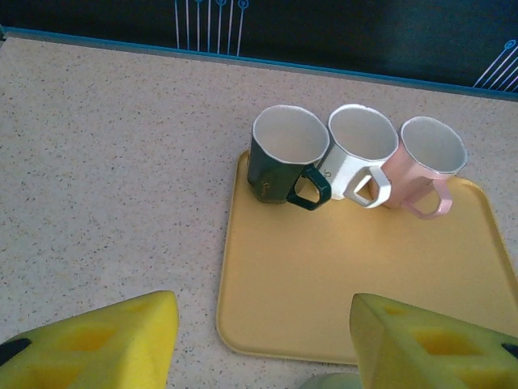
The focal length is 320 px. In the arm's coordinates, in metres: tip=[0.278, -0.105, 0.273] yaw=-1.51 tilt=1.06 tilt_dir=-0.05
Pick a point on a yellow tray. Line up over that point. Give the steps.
Yellow tray: at (340, 275)
Going straight down, the gripper lands at: (214, 371)
Error right in the picture ≈ 0.142 m
Error up in the picture ≈ 0.105 m
Picture right, in the arm's axes = (cos(yaw), sin(yaw)) = (cos(-1.51), sin(-1.51)) = (0.061, -0.998)
Picture up, in the arm's axes = (-sin(yaw), cos(yaw)) = (0.998, 0.061)
Move = error right × picture right + error up × picture up = 0.142 × (0.061, -0.998) + 0.105 × (0.998, 0.061) = (0.113, -0.135) m
Goal = tip + move = (0.278, -0.105) + (0.113, -0.135) = (0.391, -0.240) m
Length of the move = √(0.113² + (-0.135)²) = 0.176 m
Already lined up (within 0.02 m)? 0.176 ≥ 0.02, so no
